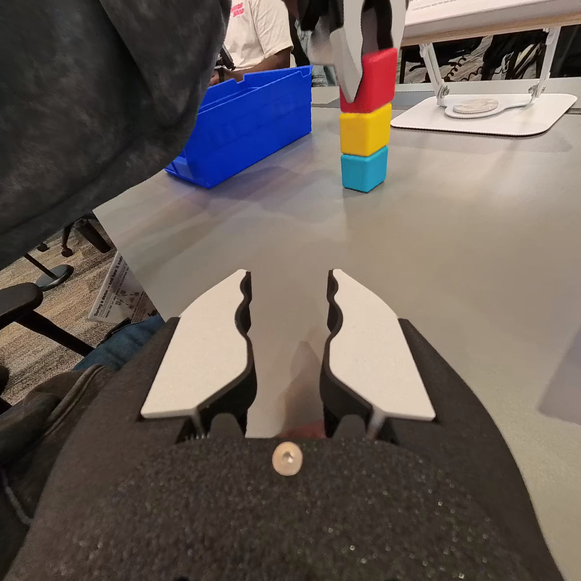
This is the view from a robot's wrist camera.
Give me the direct distance from point (151, 536) to point (528, 372).
a. 89.9 centimeters
b. 41.8 centimeters
c. 19.5 centimeters
c

Work out which of point (114, 335) and point (295, 495) is closer to the camera.
a. point (295, 495)
b. point (114, 335)
a

In three-dimensional space, how far apart are point (570, 526) and point (114, 335)?
a. 33.9 centimeters
b. 21.8 centimeters
c. 52.7 centimeters
c

Depth reading at point (528, 372)?
a. 3.4 centimeters
b. 29.9 centimeters
c. 7.0 centimeters
d. 14.5 centimeters
d

What is the distance between the camera and point (23, 89)?
a. 19.5 centimeters
b. 5.8 centimeters
c. 10.7 centimeters
a

depth check: point (375, 262) vs point (151, 536), which is farther
a. point (151, 536)
b. point (375, 262)
b

